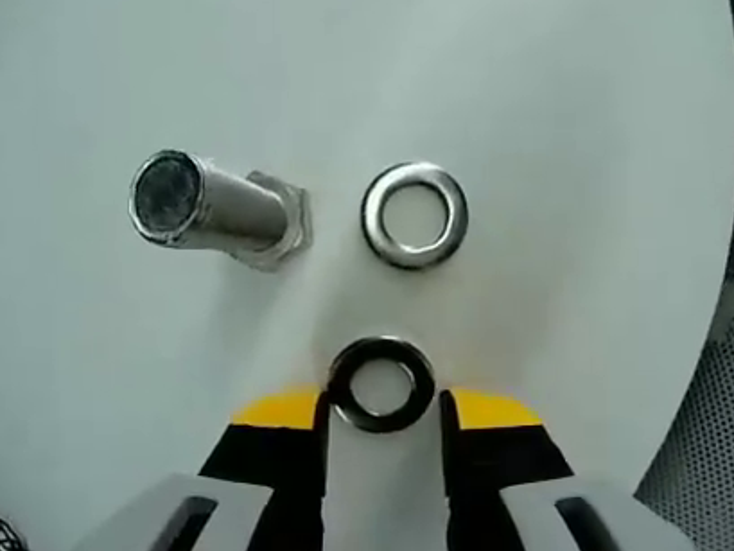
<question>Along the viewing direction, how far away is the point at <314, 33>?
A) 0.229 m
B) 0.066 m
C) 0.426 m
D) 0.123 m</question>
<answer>D</answer>
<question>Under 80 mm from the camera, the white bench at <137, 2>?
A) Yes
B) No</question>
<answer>B</answer>
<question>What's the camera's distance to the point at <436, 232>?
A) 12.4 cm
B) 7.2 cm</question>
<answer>A</answer>
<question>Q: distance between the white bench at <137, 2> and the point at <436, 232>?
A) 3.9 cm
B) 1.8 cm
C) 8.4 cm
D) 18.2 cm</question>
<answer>D</answer>
